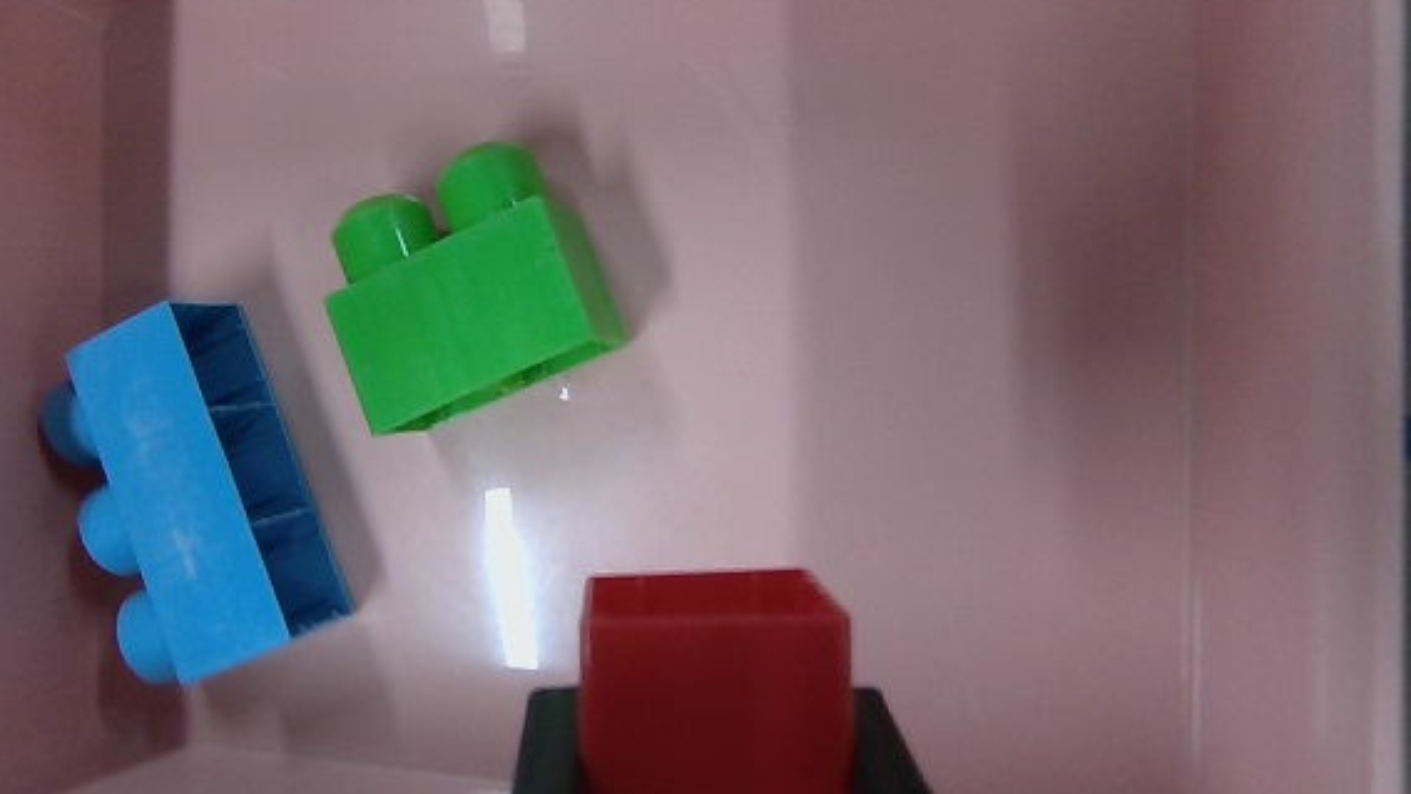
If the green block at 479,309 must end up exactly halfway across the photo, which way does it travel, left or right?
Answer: right
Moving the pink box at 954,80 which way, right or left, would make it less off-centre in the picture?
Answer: left
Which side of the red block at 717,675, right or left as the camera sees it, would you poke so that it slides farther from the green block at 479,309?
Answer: left
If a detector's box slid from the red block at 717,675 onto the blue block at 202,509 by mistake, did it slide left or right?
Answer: left
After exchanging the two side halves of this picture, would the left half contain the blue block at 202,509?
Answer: no
